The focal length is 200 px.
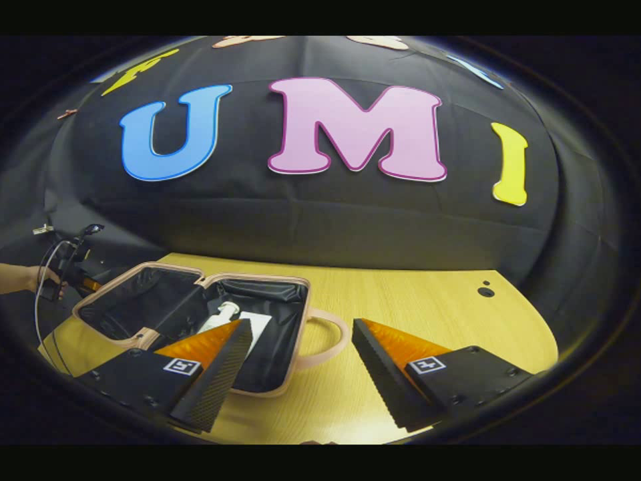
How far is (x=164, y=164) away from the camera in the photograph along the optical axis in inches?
13.37

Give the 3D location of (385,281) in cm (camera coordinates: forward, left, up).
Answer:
(51.1, -17.7, -12.0)

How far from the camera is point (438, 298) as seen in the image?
1.429ft

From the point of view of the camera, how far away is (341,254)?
0.54 metres

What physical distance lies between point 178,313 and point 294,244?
337 mm

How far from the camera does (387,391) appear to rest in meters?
0.07

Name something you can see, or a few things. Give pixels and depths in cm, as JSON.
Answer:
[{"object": "suitcase", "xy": [191, 314], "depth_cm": 27.2}, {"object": "pale wooden table", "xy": [404, 300], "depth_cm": 43.2}, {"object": "white bottle", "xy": [223, 314], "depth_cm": 30.5}]

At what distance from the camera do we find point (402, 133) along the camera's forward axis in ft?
1.07

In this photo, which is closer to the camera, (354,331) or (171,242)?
(354,331)

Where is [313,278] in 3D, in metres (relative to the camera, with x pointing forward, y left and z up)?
(0.509, 0.017, -0.110)

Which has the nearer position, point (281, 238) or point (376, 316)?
point (376, 316)

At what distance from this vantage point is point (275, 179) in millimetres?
400

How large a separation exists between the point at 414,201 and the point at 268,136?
36.1 centimetres

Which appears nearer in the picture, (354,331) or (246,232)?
(354,331)

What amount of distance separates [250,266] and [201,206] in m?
0.24

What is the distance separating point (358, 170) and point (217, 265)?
484mm

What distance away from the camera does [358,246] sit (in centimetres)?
51.9

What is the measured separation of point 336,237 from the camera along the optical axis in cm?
50.1
